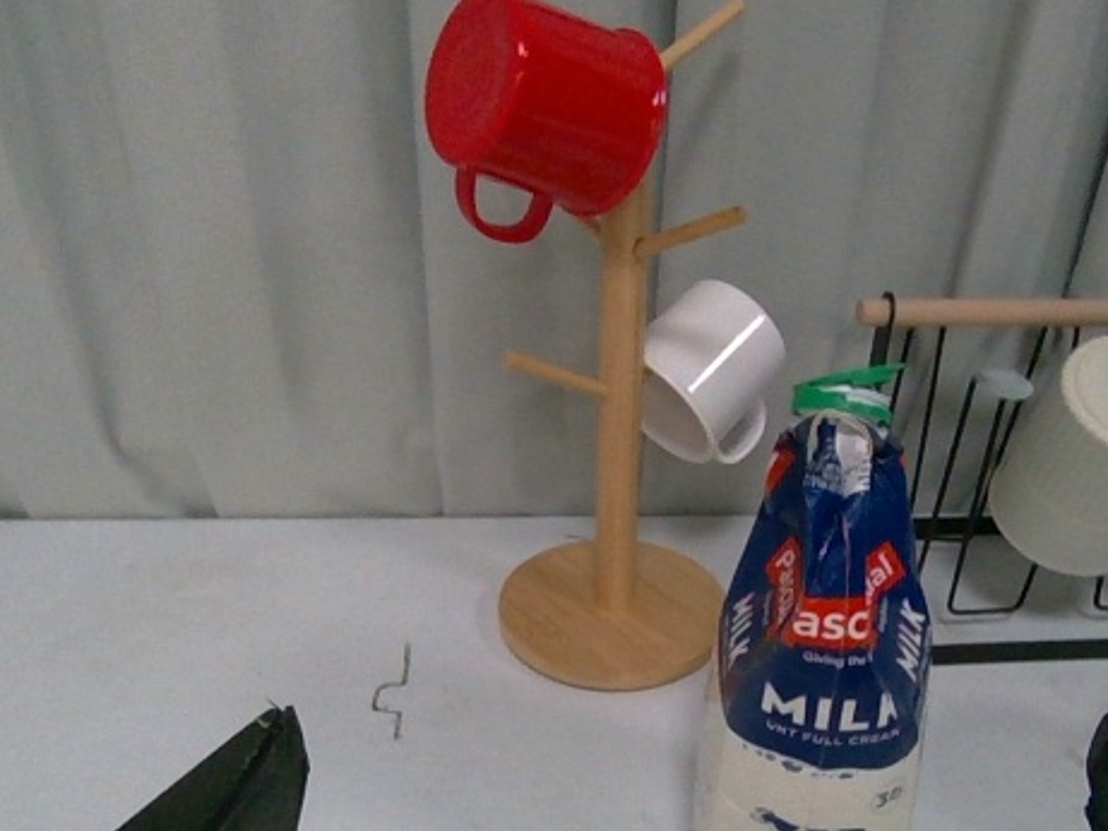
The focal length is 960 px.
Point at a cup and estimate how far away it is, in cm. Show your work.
Pixel: (546, 99)
Edge pixels: (426, 87), (648, 164)
Apparent size = √((648 − 426)² + (164 − 87)²) = 235 px
Actual size ≈ 9.1 cm
Distance from the camera = focal length × actual size ÷ apparent size = 960 × 9.1 ÷ 235 = 37.2 cm
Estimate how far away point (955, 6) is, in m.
0.461
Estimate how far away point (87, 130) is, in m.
0.473
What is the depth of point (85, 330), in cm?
53.0
